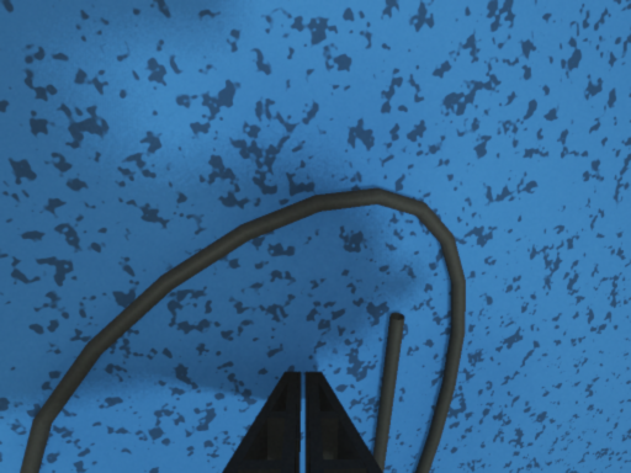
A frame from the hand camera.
Q1. Find the depth of the spot at 412,292. (Unit: mm)
A1. About 122 millimeters.

Q2. The spot at 351,394 is how far from the camera in mm?
A2. About 129 millimeters.

Q3. Give me the depth of the spot at 148,217. (Unit: mm)
A3. About 95 millimeters.

Q4. The spot at 539,104: less than 90 millimeters from camera? (yes/no)
A4. No.

Q5. What's the camera depth reading for the spot at 542,343 in mm?
A5. About 144 millimeters.

Q6. Depth estimate for the spot at 536,440, please. (Unit: mm)
A6. About 161 millimeters.

